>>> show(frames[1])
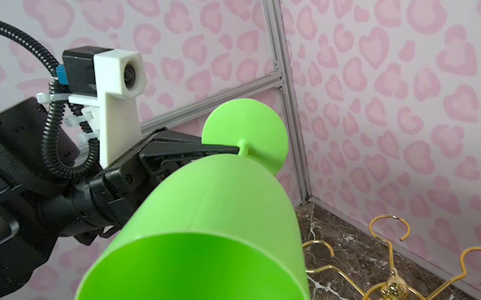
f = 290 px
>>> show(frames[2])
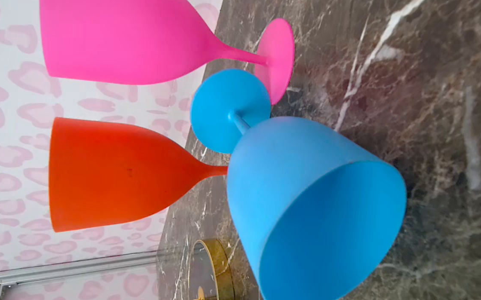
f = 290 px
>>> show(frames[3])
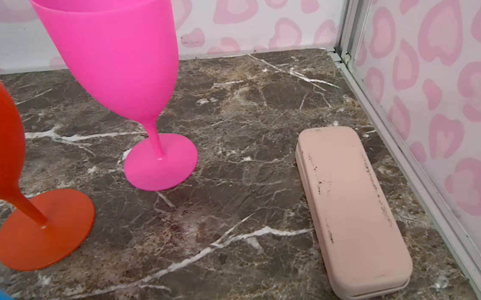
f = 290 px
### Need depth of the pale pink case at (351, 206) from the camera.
It's roughly 24.4 centimetres from the lens.

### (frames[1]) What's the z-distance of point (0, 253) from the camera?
Approximately 27.5 centimetres.

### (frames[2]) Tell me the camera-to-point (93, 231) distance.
84.9 centimetres or so.

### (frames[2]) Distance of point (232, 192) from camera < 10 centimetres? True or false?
False

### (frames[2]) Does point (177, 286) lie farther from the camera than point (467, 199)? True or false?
True

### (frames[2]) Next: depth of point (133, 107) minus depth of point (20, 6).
That's about 14.6 centimetres.

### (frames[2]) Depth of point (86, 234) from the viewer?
Depth: 84.8 centimetres.

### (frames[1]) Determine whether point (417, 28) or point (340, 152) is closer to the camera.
It looks like point (417, 28) is nearer.

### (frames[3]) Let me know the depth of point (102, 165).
I'd say 33.2 centimetres.

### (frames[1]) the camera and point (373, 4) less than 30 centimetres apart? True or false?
False

